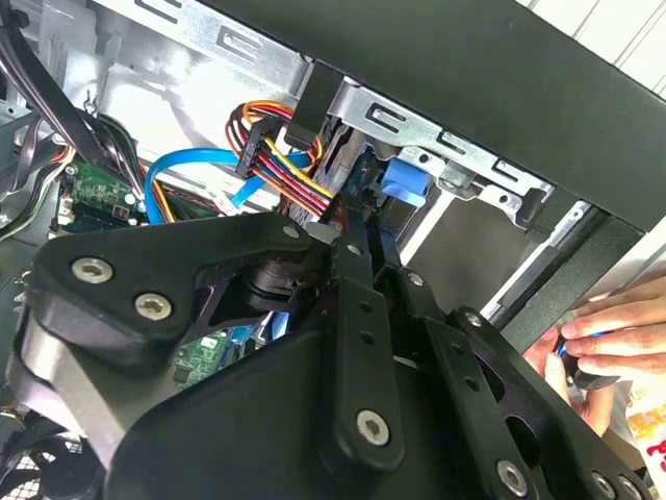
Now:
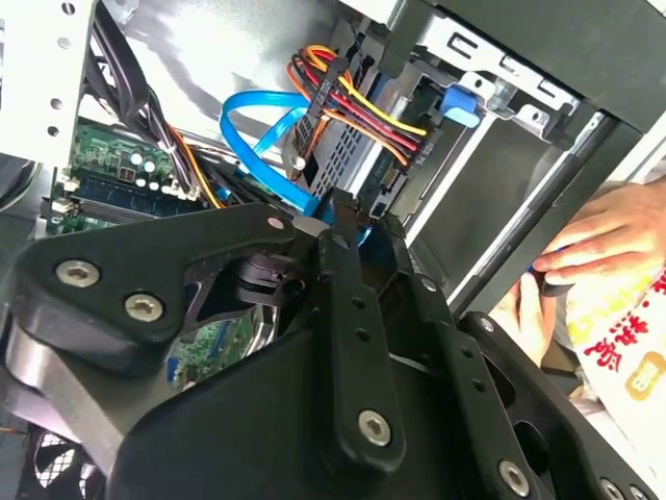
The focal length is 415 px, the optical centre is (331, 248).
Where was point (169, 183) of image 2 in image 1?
hidden
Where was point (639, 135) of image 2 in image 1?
[639, 233]
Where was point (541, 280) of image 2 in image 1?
[573, 367]
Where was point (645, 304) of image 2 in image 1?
out of view
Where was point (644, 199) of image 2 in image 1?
out of view
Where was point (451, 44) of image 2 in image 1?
[371, 115]
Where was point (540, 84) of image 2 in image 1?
[495, 165]
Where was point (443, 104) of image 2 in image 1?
[384, 179]
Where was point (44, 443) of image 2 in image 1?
[20, 465]
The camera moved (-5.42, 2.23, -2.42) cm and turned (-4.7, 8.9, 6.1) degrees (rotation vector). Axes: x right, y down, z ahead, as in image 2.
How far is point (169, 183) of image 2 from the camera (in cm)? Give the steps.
Match in image 1: hidden, so can't triangulate
Depth by eye ~ 30.3 cm
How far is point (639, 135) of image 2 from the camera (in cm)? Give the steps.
Match in image 1: (639, 233)
Lens distortion: small
Without the rotation = (639, 233) rotated by (4.7, -8.9, -6.1) degrees = (546, 175)
Parallax in x = 546 - 639 = -93 px
Pixels from centre = 546 - 331 = 215 px
Depth = (focal length * move right - pixels from centre * move ahead) / parallax = (415 * (-5.42) - 215 * (-2.42)) / (-93) = (-2249.3 - (-520.3)) / (-93) = -1729 / (-93) = 18.6 cm
